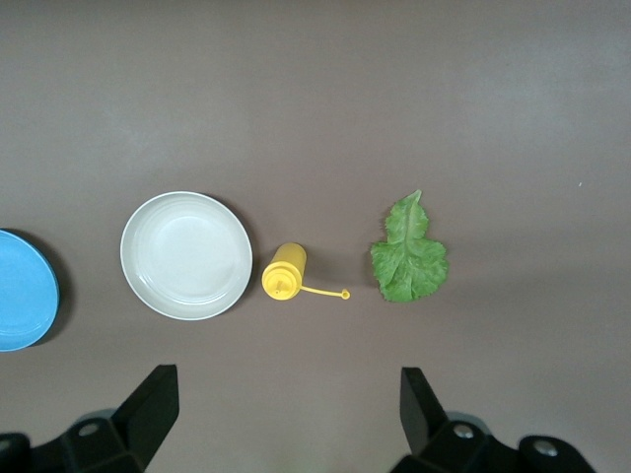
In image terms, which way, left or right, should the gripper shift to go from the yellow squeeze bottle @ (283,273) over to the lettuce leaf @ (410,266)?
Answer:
right
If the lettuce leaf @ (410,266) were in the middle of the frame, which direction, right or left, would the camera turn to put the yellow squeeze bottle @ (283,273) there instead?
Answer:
left
